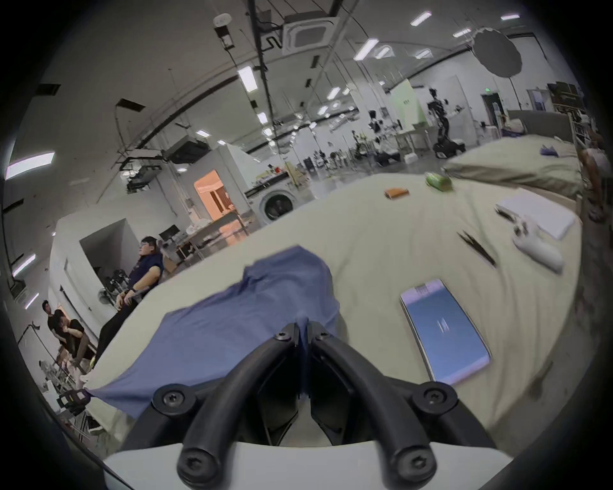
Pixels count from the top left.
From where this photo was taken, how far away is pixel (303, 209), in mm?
1023 mm.
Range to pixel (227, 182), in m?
6.377 m.
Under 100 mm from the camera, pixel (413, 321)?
No.
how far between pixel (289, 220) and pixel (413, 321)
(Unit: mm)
817 mm.
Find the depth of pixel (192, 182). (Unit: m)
6.112 m.
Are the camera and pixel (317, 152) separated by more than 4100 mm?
Yes.
